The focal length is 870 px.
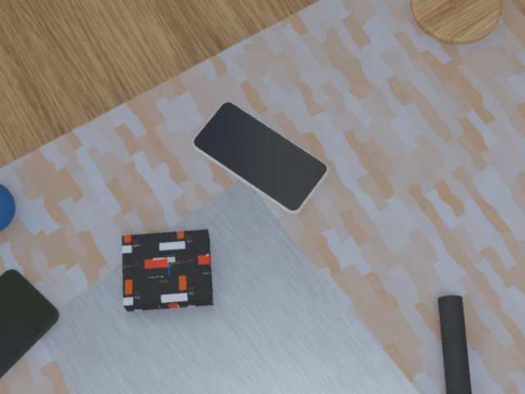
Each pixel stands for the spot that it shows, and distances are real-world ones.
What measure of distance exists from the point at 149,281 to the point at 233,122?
20.5 centimetres

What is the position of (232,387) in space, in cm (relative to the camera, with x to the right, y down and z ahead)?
(-3.0, 19.0, 87.5)

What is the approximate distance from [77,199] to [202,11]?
946 millimetres

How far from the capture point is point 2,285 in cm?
90.6

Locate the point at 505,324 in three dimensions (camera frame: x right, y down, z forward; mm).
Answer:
(249, 130, 893)

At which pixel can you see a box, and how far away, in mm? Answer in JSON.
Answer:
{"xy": [166, 270], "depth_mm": 888}

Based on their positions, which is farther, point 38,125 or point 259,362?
point 38,125

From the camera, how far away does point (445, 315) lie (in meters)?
0.874

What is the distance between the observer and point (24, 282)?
2.975 feet

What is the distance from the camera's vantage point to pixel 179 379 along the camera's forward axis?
878 mm

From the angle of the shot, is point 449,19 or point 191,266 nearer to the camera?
point 191,266

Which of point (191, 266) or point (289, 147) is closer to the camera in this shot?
point (191, 266)

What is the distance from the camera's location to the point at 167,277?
88.6 centimetres

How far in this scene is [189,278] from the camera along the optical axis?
0.885 m

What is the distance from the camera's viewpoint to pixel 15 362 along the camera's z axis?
0.884 m

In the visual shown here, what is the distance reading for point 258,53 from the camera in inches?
39.60

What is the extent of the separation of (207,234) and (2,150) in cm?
93.1

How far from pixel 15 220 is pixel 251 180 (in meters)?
0.258
